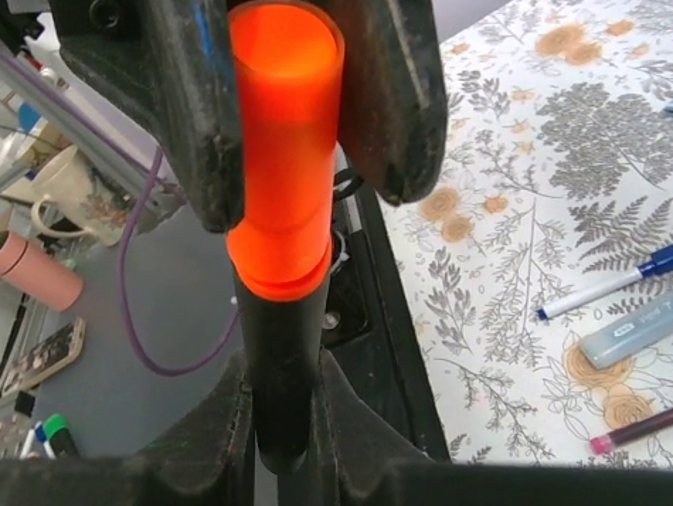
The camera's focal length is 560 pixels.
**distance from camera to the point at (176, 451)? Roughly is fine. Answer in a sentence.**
The z-distance from the camera to the point at (176, 451) is 8 cm.

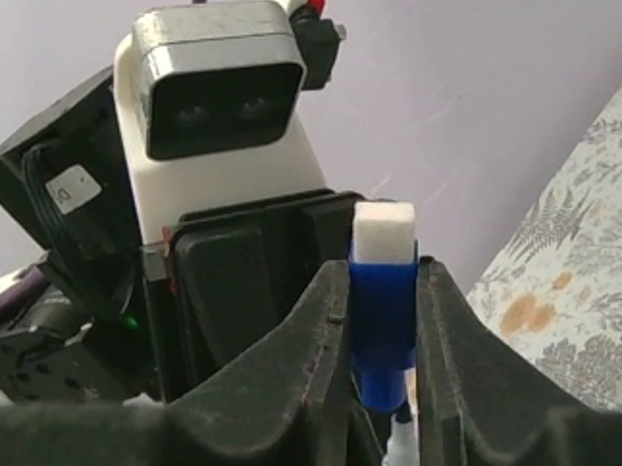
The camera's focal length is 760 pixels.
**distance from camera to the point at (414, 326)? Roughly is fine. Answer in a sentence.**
The z-distance from the camera to the point at (414, 326) is 14 cm.

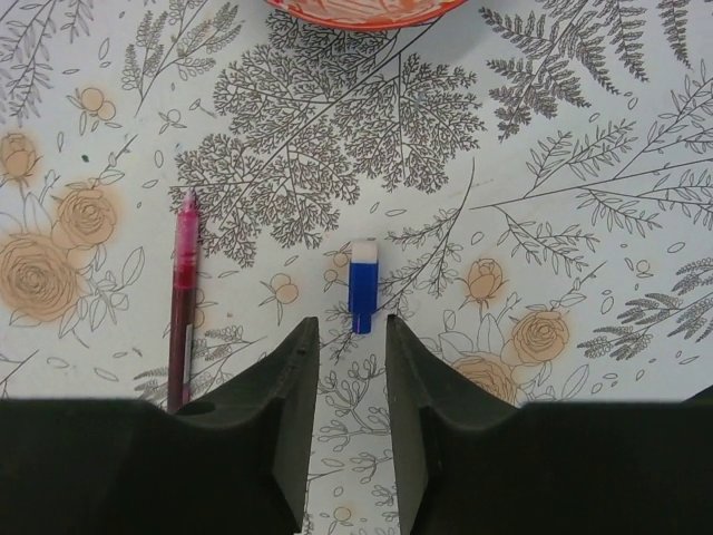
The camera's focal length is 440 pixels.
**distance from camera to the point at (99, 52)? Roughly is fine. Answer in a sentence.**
The z-distance from the camera to the point at (99, 52) is 19 cm.

